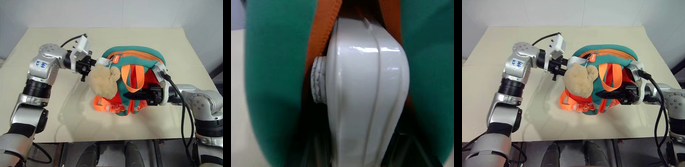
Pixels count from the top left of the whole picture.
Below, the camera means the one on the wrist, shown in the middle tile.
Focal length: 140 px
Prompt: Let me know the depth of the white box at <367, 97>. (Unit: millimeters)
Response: 53 millimeters.

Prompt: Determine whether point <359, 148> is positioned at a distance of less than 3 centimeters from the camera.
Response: No.

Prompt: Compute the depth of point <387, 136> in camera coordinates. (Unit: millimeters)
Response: 60 millimeters.

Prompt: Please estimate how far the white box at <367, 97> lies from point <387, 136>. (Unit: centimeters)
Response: 2 centimeters.

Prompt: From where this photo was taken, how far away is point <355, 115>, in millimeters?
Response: 55 millimeters.

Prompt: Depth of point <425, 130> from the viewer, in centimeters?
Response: 6 centimeters.

